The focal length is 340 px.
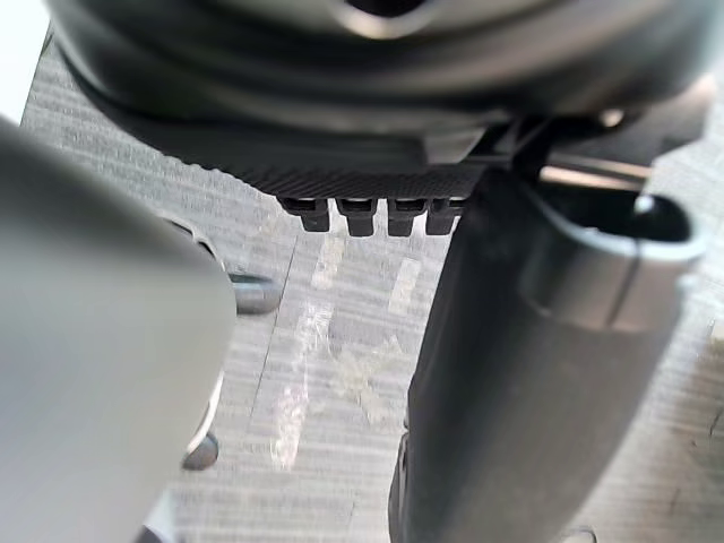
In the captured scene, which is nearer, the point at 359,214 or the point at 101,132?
the point at 359,214

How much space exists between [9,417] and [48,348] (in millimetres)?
26

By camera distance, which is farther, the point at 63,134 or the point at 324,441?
the point at 324,441

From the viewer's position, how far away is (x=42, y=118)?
469 millimetres

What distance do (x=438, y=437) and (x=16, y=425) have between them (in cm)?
14.5

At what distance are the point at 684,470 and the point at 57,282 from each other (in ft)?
4.928

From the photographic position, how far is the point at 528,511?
0.062m

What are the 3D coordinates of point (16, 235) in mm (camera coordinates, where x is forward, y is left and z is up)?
(129, 143, 21)

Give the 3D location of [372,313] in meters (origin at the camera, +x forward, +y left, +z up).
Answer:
(0.650, 0.011, -0.049)

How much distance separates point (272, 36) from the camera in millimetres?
39

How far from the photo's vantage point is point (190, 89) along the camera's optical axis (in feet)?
0.149

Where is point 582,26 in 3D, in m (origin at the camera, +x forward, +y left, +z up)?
(0.037, -0.023, 0.029)

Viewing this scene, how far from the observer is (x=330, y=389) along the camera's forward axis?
64.3 cm

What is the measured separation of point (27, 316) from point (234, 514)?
654mm

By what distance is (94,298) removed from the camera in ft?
0.503

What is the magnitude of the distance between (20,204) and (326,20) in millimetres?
196

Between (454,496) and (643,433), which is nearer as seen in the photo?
(454,496)

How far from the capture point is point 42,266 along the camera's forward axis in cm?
13.1

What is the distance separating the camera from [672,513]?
103.0cm

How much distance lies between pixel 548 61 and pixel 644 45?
0.011 meters

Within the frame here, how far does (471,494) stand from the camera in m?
0.063

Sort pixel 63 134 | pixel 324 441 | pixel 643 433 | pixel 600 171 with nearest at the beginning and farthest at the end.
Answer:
pixel 600 171
pixel 63 134
pixel 324 441
pixel 643 433

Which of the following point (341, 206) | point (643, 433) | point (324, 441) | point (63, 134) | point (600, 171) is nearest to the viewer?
point (600, 171)
